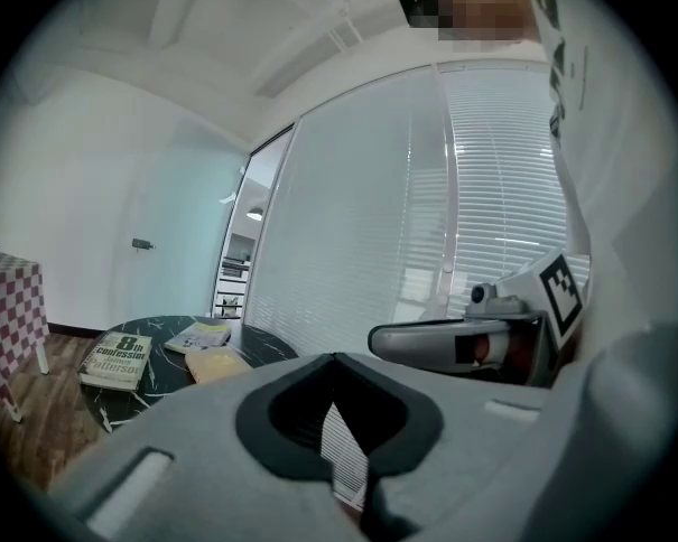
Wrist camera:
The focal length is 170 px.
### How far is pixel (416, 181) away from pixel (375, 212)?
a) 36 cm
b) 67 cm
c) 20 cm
c

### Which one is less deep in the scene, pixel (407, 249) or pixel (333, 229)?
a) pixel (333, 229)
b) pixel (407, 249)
b

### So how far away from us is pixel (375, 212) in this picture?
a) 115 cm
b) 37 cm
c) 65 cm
c

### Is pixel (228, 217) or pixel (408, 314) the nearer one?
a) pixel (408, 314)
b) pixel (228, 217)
a

